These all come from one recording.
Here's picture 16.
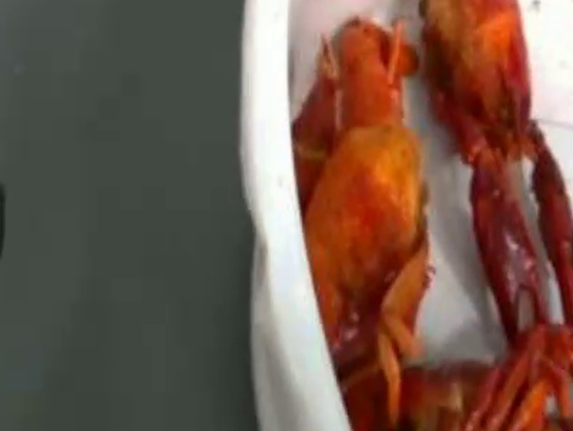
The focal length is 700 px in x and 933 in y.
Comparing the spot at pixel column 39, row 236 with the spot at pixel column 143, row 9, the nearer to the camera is the spot at pixel column 39, row 236.
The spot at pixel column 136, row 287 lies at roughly 18.1 centimetres from the camera.
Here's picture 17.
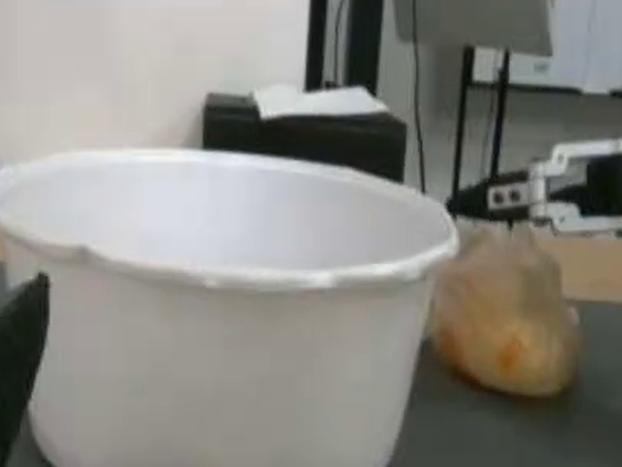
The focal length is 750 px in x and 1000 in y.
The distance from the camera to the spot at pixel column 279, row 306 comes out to 27.6 centimetres.
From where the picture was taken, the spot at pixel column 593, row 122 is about 309.1 centimetres away.
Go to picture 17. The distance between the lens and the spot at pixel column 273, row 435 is 29.6 centimetres.
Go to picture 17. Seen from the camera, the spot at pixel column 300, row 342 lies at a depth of 28.5 centimetres.
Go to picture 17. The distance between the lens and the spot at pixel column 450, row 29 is 203.1 centimetres.
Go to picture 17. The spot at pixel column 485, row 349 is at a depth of 45.1 centimetres.
